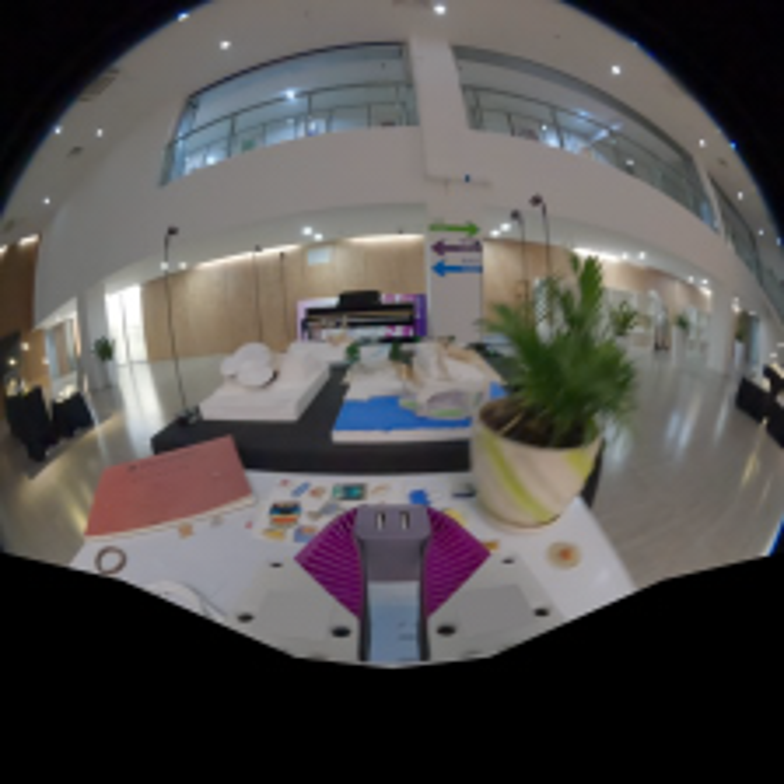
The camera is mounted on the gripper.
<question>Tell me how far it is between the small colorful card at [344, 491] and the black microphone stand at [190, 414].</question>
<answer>They're about 66.2 cm apart.</answer>
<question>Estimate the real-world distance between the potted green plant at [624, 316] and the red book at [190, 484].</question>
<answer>They're about 525.3 cm apart.</answer>
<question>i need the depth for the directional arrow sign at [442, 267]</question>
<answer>Its depth is about 324.6 cm.</answer>
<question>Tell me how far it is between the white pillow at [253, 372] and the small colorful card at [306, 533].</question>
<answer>Looks like 64.0 cm.</answer>
